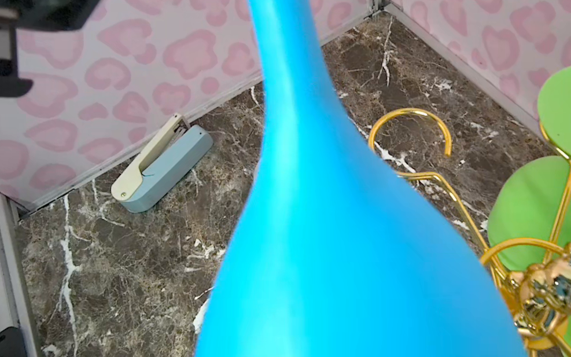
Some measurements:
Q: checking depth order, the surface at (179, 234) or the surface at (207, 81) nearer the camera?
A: surface at (179, 234)
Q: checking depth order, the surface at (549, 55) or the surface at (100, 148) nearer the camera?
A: surface at (549, 55)
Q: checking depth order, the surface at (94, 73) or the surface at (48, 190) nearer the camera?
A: surface at (94, 73)
